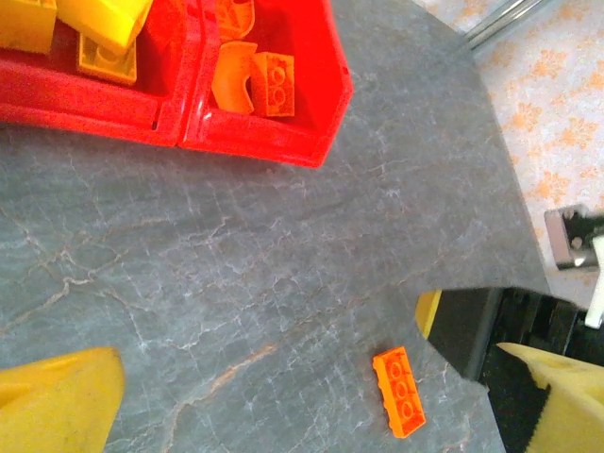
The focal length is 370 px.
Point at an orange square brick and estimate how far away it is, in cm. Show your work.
Location: (391, 365)
Endpoints: (387, 351), (410, 433)
Span in pixels = √((410 - 387)² + (433 - 351)²) = 85 px
Physical span ≈ 6.5 cm
Depth = focal length × physical span / span in pixels = 370 × 6.5 / 85 = 28.3 cm
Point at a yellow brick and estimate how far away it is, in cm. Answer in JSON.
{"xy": [25, 19], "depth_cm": 19.6}
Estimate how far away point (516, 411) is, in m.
0.081
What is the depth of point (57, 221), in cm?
20.5
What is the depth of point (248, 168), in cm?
29.8
